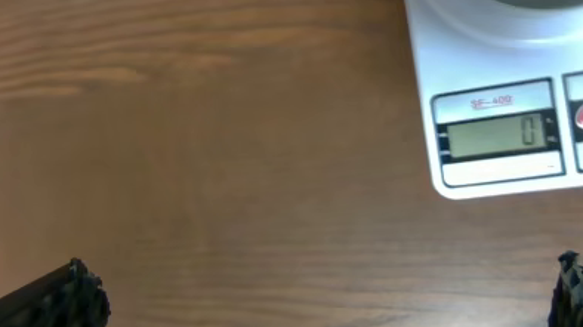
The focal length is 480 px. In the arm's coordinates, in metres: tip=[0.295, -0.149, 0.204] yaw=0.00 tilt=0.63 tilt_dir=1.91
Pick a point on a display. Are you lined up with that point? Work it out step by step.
Display: pixel (508, 133)
Spot straight below the gripper: (407, 223)
Offset right in the picture ≈ 0.059 m
Offset up in the picture ≈ 0.053 m
Picture right, in the arm's axes = (cos(yaw), sin(yaw)) = (cos(0.00), sin(0.00)) = (1.000, 0.000)
Picture up, in the arm's axes = (-sin(yaw), cos(yaw)) = (0.000, 1.000)
Move = offset right × picture right + offset up × picture up = 0.059 × (1.000, 0.000) + 0.053 × (0.000, 1.000) = (0.059, 0.053) m
New position = tip + move = (0.295, -0.149) + (0.059, 0.053) = (0.354, -0.096) m
Distance to move = √(0.059² + 0.053²) = 0.079 m
Lined up (within 0.02 m)? 0.079 ≥ 0.02, so no
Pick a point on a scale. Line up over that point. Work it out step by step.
Scale: pixel (570, 93)
Spot straight below the gripper: (407, 223)
Offset right in the picture ≈ 0.092 m
Offset up in the picture ≈ 0.075 m
Picture right, in the arm's axes = (cos(yaw), sin(yaw)) = (cos(0.00), sin(0.00)) = (1.000, 0.000)
Picture up, in the arm's axes = (-sin(yaw), cos(yaw)) = (0.000, 1.000)
Move = offset right × picture right + offset up × picture up = 0.092 × (1.000, 0.000) + 0.075 × (0.000, 1.000) = (0.092, 0.075) m
New position = tip + move = (0.295, -0.149) + (0.092, 0.075) = (0.387, -0.074) m
Distance to move = √(0.092² + 0.075²) = 0.119 m
Already lined up (within 0.02 m)? 0.119 ≥ 0.02, so no
